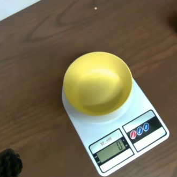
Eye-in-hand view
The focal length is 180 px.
Give me the depth of the bowl near <97, 82>. In mm, please. Tell me briefly.
Estimated at 339 mm.
How far must I translate sideways so my jaws align with the bowl near <97, 82>? In mm, please. Tell me briefly.
Should be 7 mm left.
Lateral offset, tool tip to the scale near <113, 144>? In mm, please. Tell me briefly.
From here, 23 mm right.
